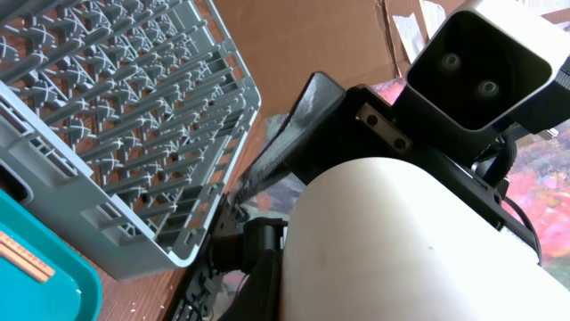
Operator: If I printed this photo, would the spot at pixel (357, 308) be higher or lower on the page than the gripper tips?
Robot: lower
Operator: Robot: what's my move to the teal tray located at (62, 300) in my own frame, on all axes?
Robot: left 24.3 centimeters, then down 20.1 centimeters, then forward 14.2 centimeters
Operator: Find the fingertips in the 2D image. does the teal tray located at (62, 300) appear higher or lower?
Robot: lower
